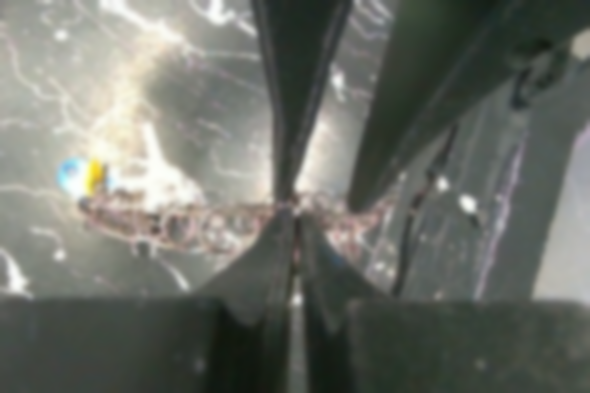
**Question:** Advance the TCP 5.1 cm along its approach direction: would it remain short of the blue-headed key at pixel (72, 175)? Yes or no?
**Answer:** Yes

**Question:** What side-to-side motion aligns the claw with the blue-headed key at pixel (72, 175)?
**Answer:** Relative to the jaws, the side-to-side position of the blue-headed key at pixel (72, 175) is 14.0 cm left.

